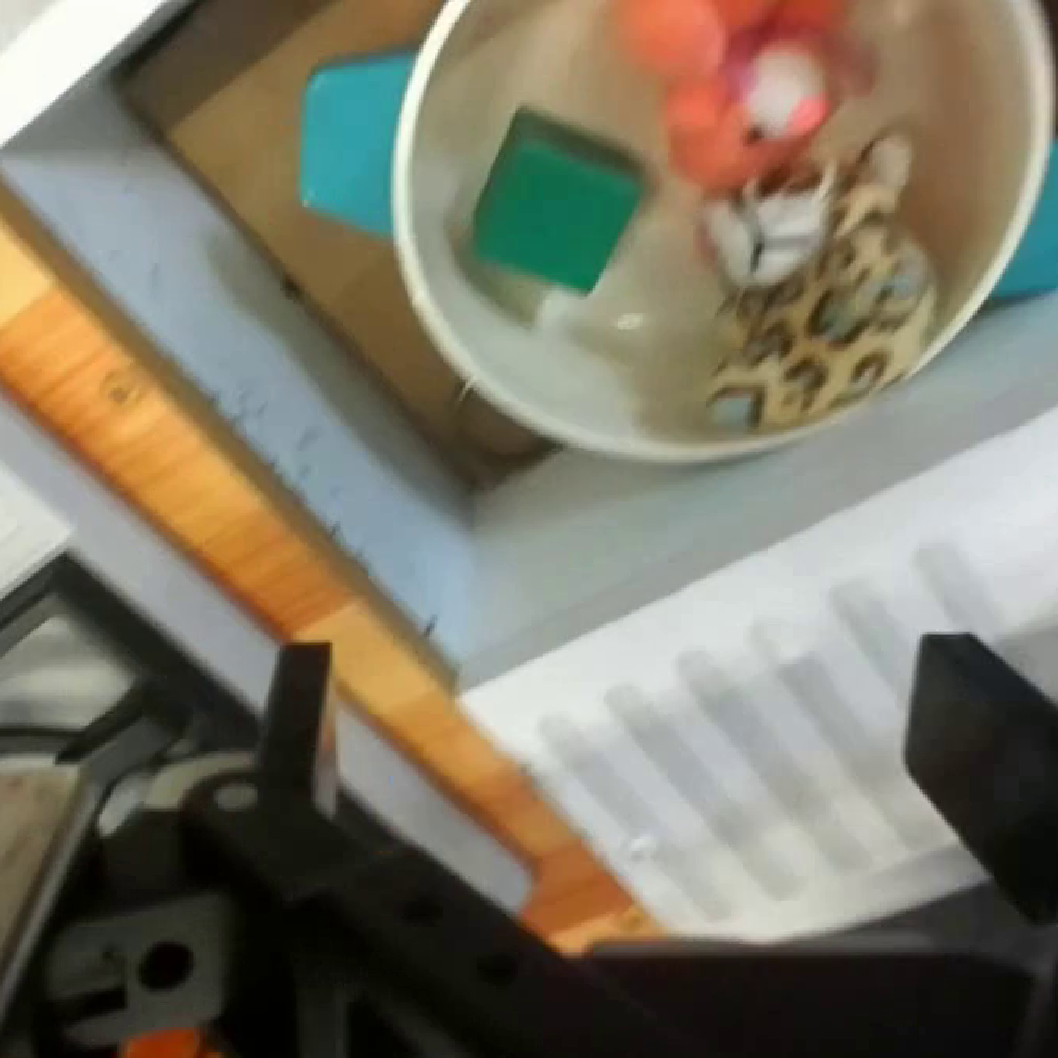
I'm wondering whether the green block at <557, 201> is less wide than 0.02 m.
No.
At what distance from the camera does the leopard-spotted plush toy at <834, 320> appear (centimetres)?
The camera is 24.3 cm from the leopard-spotted plush toy at <834, 320>.
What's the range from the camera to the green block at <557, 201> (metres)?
Estimated at 0.257 m.
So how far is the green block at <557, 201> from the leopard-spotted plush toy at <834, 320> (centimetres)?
That's roughly 6.6 cm.
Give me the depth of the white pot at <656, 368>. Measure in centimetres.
Estimated at 26.9 cm.
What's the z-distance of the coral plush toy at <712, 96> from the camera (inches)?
I'd say 9.6 in.
